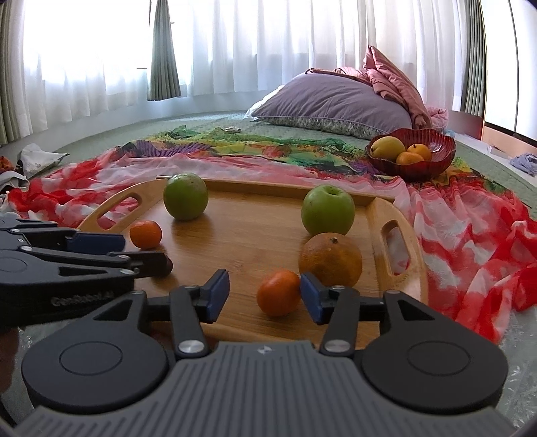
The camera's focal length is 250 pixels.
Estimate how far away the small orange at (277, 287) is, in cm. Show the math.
Actual size ≈ 3.3 cm
Edges: (277, 270), (279, 316)
Size in the image = √((279 − 277)² + (316 − 270)²) = 46 px
Distance = focal length × actual size ÷ size in the image = 250 × 3.3 ÷ 46 = 17.9 cm
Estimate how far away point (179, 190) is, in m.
0.279
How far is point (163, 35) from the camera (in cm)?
130.7
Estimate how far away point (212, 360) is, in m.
0.051
